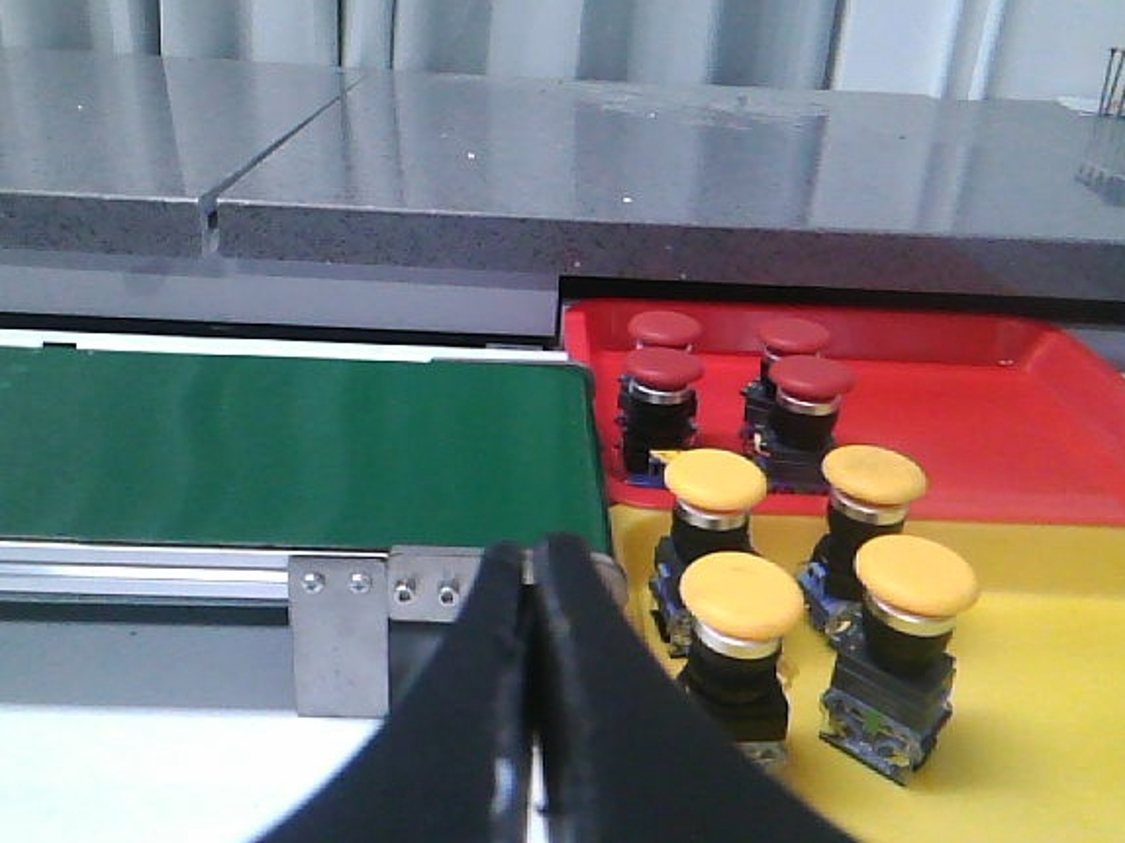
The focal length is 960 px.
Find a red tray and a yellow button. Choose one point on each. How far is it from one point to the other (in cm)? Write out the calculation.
Red tray: pixel (1027, 432), depth ≈ 56.5 cm
Yellow button: pixel (739, 595), depth ≈ 30.3 cm
Gap in the image plane ≈ 22.6 cm
Depth gap = 56.5 - 30.3 = 26.2 cm
Straight-line distance = sqrt(gap in the image plane^2 + depth gap^2) = sqrt(22.6^2 + 26.2^2) = 34.6 cm
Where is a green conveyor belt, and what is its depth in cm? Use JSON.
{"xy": [44, 444], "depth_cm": 37.9}
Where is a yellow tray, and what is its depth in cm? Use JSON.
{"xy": [1049, 745], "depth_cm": 34.7}
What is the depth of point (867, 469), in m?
0.374
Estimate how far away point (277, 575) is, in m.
0.329
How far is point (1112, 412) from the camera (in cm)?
55.1
